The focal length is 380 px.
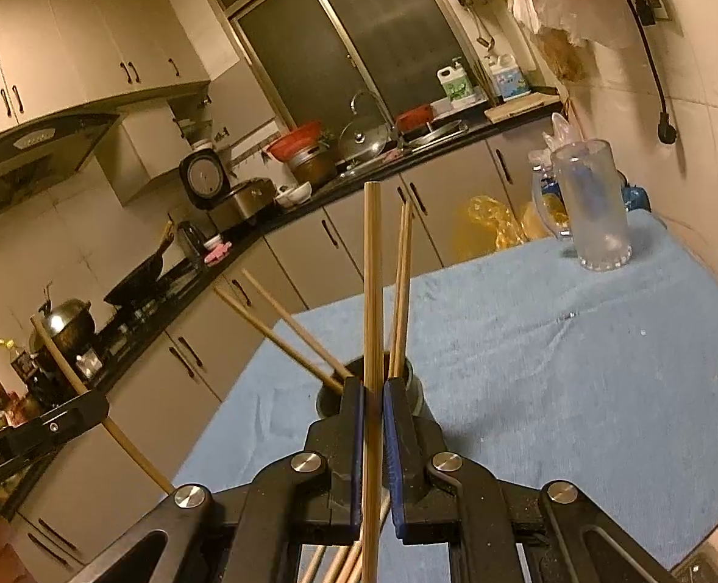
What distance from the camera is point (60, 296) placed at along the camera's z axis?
1.21 m

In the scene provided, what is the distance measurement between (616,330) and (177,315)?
123.8 centimetres

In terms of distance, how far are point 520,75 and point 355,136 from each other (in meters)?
0.94

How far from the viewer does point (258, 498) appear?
0.222ft

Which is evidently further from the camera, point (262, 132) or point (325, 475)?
point (262, 132)

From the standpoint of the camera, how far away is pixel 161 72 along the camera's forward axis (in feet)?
4.95

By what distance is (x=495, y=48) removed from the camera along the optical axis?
1411 mm

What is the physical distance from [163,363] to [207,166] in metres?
1.12

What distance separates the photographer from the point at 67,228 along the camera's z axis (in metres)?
1.29

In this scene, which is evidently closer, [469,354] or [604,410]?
[604,410]

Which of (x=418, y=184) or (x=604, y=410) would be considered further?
(x=418, y=184)

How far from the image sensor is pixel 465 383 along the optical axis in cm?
36.6

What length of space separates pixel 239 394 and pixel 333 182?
1419 millimetres

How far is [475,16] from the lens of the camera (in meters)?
1.38

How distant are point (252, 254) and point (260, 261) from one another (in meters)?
0.06

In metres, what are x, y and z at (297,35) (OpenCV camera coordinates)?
(-0.353, -1.439, 1.731)

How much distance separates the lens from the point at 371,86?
1.81 m

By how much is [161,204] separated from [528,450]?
6.799 feet

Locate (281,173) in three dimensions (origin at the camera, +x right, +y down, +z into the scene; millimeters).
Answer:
(-453, -687, 2089)

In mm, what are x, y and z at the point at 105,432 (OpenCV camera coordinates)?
(-710, 393, 818)

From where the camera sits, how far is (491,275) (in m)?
0.52

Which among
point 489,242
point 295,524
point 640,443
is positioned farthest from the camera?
point 489,242

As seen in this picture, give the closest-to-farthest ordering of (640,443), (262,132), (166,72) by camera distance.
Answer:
1. (640,443)
2. (166,72)
3. (262,132)
